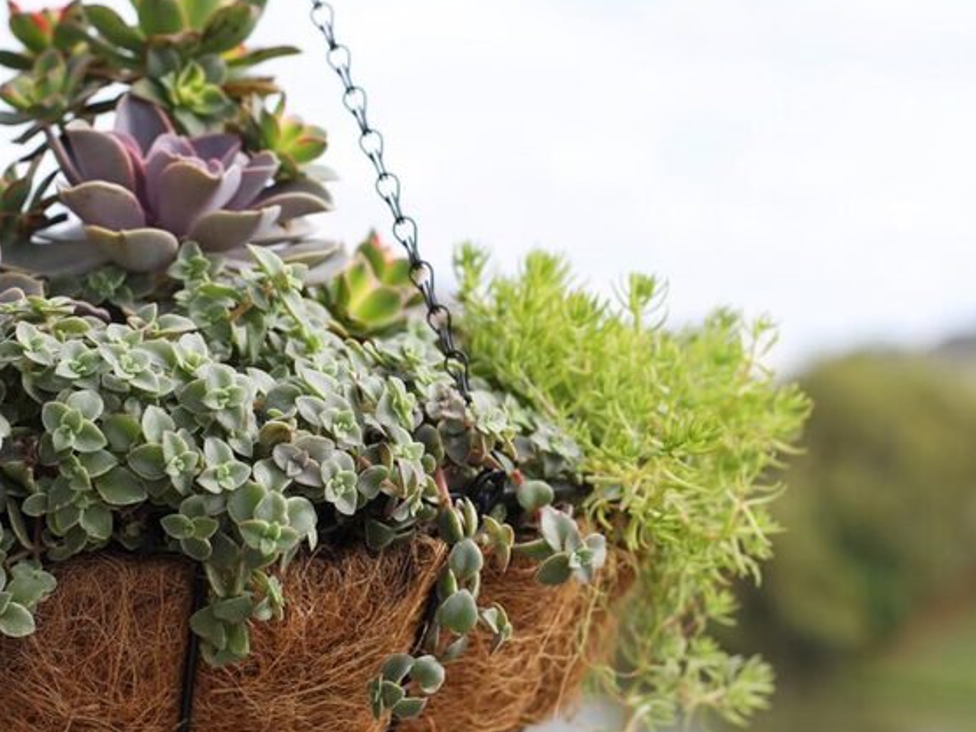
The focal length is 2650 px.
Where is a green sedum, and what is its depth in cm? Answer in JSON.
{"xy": [646, 480], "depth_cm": 80.0}
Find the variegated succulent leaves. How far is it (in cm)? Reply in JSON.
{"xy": [183, 464], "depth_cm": 71.3}
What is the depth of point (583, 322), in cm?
83.3
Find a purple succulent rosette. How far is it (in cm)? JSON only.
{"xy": [178, 195], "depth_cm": 81.4}
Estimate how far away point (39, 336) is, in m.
0.737
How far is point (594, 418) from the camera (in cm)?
81.8
